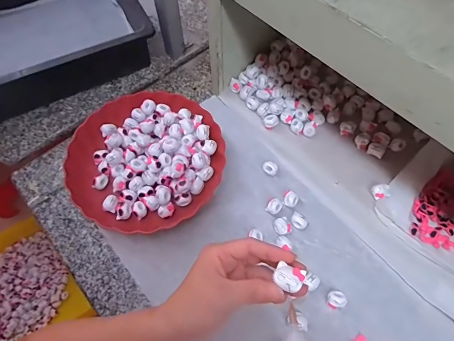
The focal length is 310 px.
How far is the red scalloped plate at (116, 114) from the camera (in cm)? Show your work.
Endpoints: (63, 162), (225, 161)
True size ≈ 26.5 cm
Size in pixels = √((225 - 63)² + (162 - 161)²) = 162 px
Depth = focal length × true size / size in pixels = 310 × 26.5 / 162 = 50.7 cm
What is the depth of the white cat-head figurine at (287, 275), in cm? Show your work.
Endpoints: (273, 272), (303, 284)
True size ≈ 2.8 cm
Size in pixels = √((303 - 273)² + (284 - 272)²) = 32 px
Depth = focal length × true size / size in pixels = 310 × 2.8 / 32 = 27.1 cm
